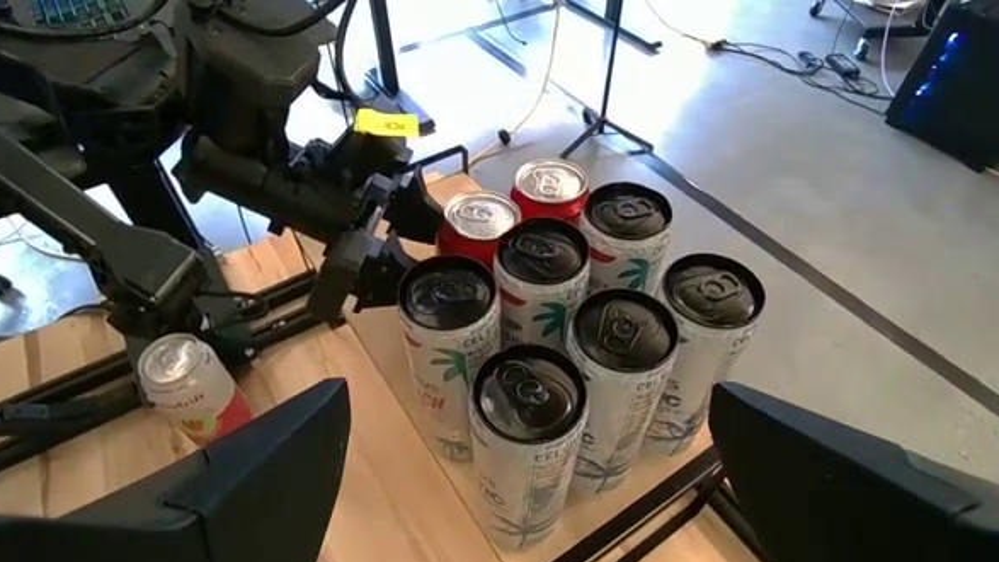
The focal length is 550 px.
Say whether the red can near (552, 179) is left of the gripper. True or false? false
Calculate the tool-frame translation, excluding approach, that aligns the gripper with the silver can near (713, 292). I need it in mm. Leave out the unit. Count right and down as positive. [109, 42]
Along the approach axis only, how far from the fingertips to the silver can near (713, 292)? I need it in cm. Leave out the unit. 18.7
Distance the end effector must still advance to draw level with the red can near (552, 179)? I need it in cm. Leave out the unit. 32.4
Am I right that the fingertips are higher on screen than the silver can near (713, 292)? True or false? false
